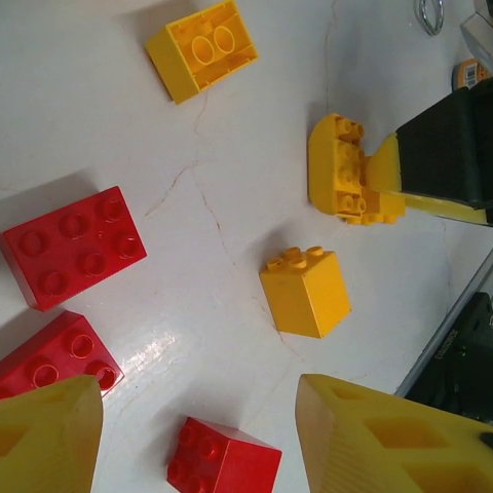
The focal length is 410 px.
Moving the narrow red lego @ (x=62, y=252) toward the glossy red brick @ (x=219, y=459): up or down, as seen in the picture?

down

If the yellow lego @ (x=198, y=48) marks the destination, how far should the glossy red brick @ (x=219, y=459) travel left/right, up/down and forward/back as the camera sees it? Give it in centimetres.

0.9 centimetres left, 18.6 centimetres up and 1.5 centimetres forward

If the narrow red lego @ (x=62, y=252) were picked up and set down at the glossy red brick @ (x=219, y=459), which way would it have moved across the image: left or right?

right

